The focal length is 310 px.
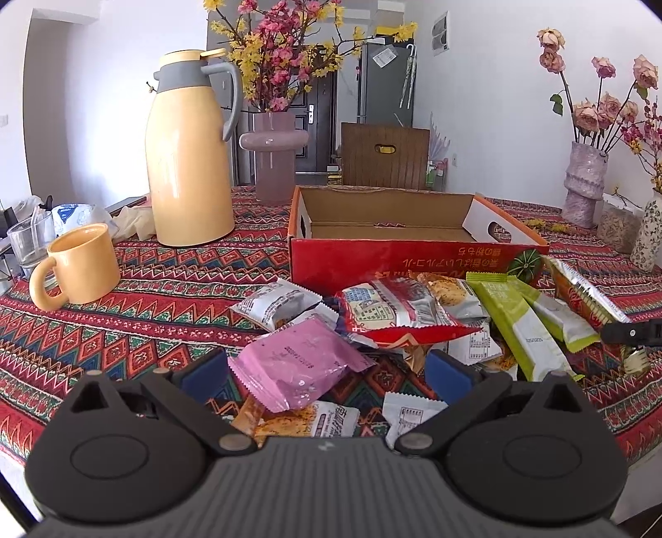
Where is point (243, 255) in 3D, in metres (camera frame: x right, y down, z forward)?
(-0.117, -0.030, 0.427)

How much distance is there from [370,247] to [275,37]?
1.377 ft

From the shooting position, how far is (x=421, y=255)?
1.029 feet

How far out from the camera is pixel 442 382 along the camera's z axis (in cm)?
11.8

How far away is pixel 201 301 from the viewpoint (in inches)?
12.69

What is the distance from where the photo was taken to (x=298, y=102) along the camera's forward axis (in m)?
4.292

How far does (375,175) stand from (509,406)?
4.372 ft

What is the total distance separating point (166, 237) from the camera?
442 mm

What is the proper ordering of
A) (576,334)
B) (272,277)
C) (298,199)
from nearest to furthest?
(576,334), (272,277), (298,199)

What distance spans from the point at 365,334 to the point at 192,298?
0.225 metres

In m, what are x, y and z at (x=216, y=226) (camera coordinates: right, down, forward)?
(-0.173, -0.079, 0.461)

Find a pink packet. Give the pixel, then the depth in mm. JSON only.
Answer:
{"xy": [296, 364], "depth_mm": 201}

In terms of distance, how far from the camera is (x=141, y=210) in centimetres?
49.1

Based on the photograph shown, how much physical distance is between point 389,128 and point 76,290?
130.3 cm

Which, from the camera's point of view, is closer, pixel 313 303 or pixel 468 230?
pixel 313 303

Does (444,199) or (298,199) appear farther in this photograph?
(444,199)

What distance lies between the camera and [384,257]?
31.3 cm

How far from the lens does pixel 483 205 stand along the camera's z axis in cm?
48.0
